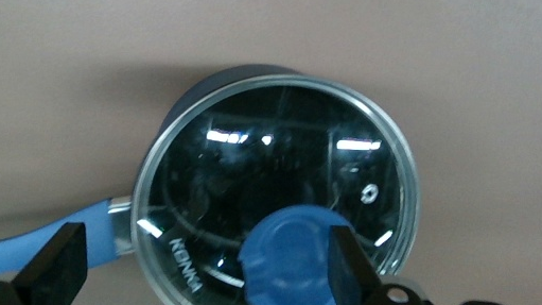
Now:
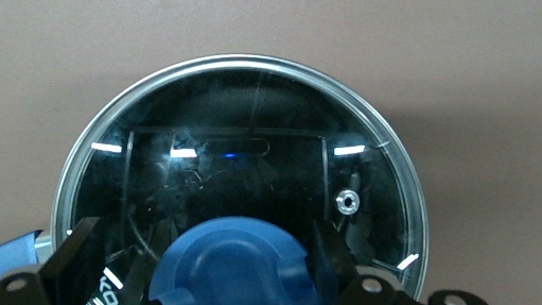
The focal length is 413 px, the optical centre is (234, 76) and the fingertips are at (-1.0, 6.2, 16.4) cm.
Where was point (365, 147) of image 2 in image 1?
[372, 145]
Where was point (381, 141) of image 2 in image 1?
[390, 143]
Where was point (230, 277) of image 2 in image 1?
[293, 242]
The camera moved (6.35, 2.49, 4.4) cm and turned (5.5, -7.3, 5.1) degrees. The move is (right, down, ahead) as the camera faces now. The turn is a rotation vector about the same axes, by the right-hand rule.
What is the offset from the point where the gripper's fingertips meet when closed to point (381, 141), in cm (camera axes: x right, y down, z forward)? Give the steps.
In image 1: (390, 143)
Lens distortion: small
Without the rotation = (390, 143) rotated by (-5.5, 7.3, -5.1) degrees = (465, 172)
Shift in x = 465 - 381 = 84 px
Pixels from centre = 465 - 234 = 231 px
Depth = (focal length × move right - pixels from centre × move ahead) / shift = (413 × 6.35 - 231 × 4.4) / 84 = (2622.55 - 1016.4) / 84 = 1606.15 / 84 = 19.1 cm
Right of the camera = (x - centre x) × depth / focal length = (381 - 234) × 19.1 / 413 = 6.8 cm
Down from the camera = (y - centre y) × depth / focal length = (141 - 76) × 19.1 / 413 = 3.0 cm
From the fingertips = (right, down, depth) - fingertips = (6.8, 3.0, 19.1) - (-1.0, 6.2, 16.4) = (7.8, -3.2, 2.7) cm
If I closed now, would that point be between the fingertips? no
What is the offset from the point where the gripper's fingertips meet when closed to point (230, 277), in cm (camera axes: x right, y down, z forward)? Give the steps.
In image 1: (293, 242)
Lens distortion: small
Without the rotation = (293, 242) rotated by (-5.5, 7.3, -5.1) degrees = (370, 287)
Shift in x = 370 - 230 = 140 px
Pixels from centre = 370 - 234 = 136 px
Depth = (focal length × move right - pixels from centre × move ahead) / shift = (413 × 6.35 - 136 × 4.4) / 140 = (2622.55 - 598.4) / 140 = 2024.15 / 140 = 14.5 cm
Right of the camera = (x - centre x) × depth / focal length = (230 - 234) × 14.5 / 413 = -0.1 cm
Down from the camera = (y - centre y) × depth / focal length = (277 - 76) × 14.5 / 413 = 7.1 cm
From the fingertips = (right, down, depth) - fingertips = (-0.1, 7.1, 14.5) - (-1.0, 6.2, 16.4) = (0.9, 0.9, -1.9) cm
If I closed now, would that point be between the fingertips? yes
